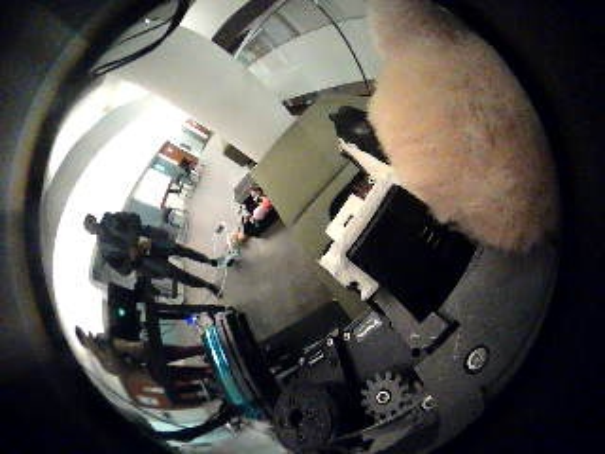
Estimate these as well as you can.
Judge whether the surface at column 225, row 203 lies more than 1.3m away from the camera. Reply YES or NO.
YES
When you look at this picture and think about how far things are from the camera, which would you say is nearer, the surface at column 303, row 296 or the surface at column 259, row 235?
the surface at column 303, row 296
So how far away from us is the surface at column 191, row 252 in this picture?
roughly 1.37m
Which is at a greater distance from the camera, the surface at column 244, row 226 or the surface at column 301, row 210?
the surface at column 244, row 226
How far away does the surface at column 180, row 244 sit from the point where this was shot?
roughly 1.28m
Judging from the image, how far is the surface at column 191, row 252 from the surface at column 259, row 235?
roughly 0.88m
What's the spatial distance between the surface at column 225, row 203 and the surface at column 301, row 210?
roughly 2.20m
